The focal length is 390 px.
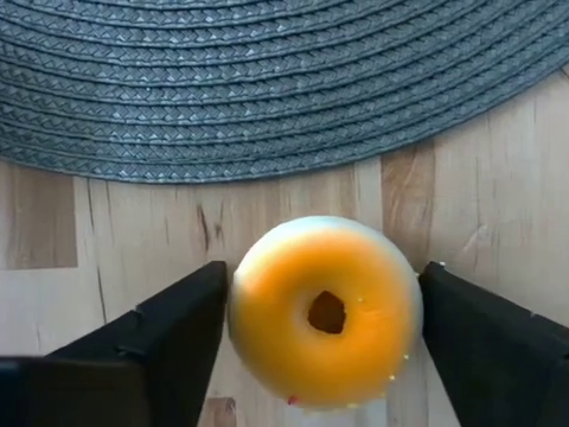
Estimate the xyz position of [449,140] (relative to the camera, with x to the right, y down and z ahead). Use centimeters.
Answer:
(4.9, -2.1, 11.2)

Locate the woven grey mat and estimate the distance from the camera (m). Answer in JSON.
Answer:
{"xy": [268, 83], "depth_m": 0.109}

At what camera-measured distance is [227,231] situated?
0.113 meters

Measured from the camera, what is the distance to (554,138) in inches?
4.46

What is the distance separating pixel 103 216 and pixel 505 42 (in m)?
0.127

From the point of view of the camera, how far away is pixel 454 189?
11.4 centimetres

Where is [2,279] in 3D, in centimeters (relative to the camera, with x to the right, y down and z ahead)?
(-8.3, 1.9, 11.4)

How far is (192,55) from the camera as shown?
0.109 meters

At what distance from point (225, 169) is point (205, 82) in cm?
2.5

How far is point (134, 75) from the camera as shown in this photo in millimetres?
109

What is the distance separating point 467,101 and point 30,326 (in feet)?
0.476

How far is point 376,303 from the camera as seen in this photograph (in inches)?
3.55

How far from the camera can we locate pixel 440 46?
108 millimetres

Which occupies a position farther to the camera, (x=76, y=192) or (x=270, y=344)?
(x=76, y=192)

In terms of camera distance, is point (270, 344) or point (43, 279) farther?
point (43, 279)

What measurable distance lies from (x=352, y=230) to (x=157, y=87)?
0.068 metres

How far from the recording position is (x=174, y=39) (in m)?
0.108
